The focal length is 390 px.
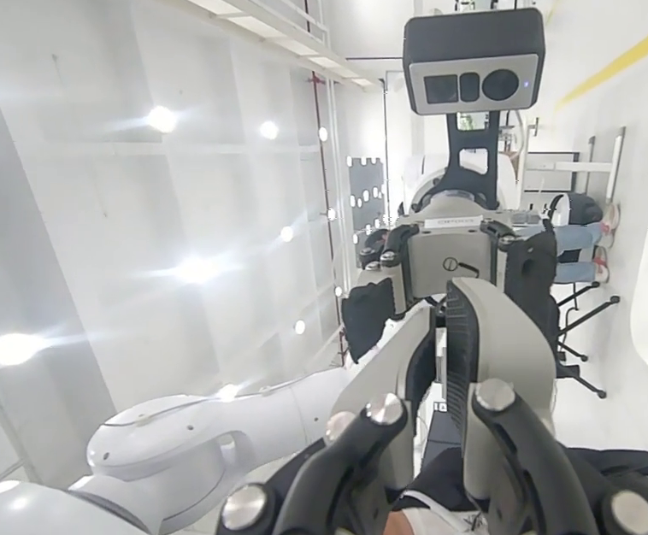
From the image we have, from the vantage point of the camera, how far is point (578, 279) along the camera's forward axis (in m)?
2.299

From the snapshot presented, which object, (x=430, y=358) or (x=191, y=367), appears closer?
(x=430, y=358)

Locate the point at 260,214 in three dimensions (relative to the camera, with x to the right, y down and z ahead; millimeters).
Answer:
(-787, -714, 5958)

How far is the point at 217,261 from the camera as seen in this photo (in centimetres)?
532.5

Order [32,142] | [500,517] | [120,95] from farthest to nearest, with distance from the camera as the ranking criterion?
[120,95] > [32,142] > [500,517]

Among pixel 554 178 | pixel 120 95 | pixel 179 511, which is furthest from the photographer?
pixel 120 95

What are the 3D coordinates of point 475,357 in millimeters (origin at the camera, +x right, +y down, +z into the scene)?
(39, 24, 91)

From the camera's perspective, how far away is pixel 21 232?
4091 mm

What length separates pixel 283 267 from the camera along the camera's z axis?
6.191m

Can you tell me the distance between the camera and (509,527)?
0.066 m

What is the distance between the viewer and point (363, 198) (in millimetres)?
7448

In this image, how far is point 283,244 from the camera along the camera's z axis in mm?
6221

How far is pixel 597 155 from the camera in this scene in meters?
2.540

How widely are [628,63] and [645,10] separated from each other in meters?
0.275

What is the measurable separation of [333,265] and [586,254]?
514.9 centimetres

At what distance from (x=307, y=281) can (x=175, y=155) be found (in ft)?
8.142

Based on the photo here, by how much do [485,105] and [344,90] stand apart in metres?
7.814

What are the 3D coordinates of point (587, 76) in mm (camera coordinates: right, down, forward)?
(2255, -1677, 2945)

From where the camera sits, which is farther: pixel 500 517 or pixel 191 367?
pixel 191 367

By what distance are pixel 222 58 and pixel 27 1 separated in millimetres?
1906

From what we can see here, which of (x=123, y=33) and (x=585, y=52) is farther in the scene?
(x=123, y=33)

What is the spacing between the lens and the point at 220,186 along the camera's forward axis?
17.936 feet

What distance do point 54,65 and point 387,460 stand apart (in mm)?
5099
